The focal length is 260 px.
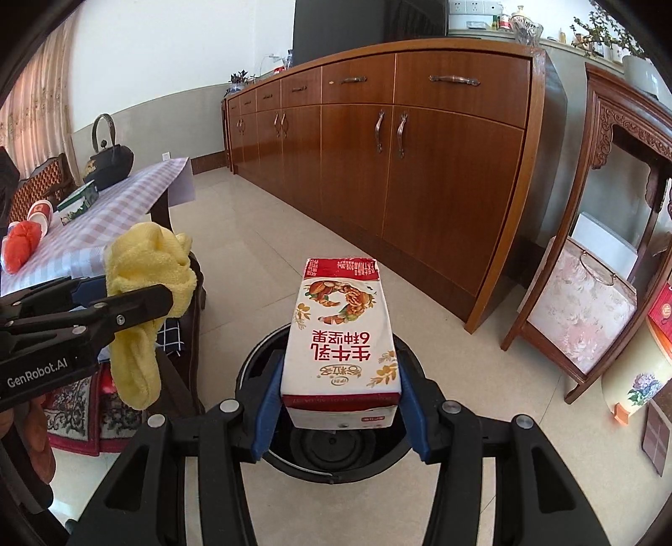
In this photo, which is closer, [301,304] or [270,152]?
[301,304]

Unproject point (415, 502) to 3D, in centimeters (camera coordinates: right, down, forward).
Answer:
(14.2, 39.6, 34.4)

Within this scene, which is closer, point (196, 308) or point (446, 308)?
point (196, 308)

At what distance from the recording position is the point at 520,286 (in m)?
0.846

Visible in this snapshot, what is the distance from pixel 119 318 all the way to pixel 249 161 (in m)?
1.939

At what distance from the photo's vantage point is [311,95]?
32.67 inches

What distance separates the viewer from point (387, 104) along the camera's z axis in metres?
0.595

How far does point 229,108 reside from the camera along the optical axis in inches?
64.84

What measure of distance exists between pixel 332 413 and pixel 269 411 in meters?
0.033

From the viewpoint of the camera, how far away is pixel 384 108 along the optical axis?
23.94 inches

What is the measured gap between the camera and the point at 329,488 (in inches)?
14.69

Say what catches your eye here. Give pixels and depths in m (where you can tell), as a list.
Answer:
- carved wooden stand [602,133]
- long wooden sideboard [420,167]: 0.616 m
- pink checked cloth [125,193]
- round black trash bin [336,466]
- black kettle [109,159]

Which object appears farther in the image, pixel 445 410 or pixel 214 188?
pixel 214 188

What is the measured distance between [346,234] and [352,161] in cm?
31.1

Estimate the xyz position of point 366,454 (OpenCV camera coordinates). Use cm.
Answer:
(4.3, 25.4, 33.9)

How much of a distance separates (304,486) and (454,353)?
0.486 m

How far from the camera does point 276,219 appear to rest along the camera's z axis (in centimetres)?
123.8

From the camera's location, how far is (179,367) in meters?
0.454
